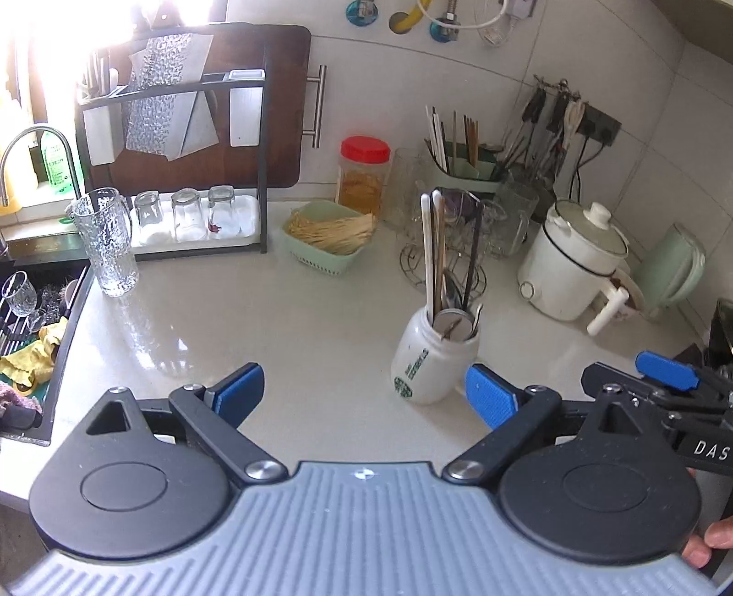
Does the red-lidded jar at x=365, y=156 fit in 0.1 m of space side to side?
Yes
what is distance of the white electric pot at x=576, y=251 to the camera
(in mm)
499
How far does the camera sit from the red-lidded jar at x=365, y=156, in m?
0.582
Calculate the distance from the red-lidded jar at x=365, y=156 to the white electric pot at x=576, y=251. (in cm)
40.4
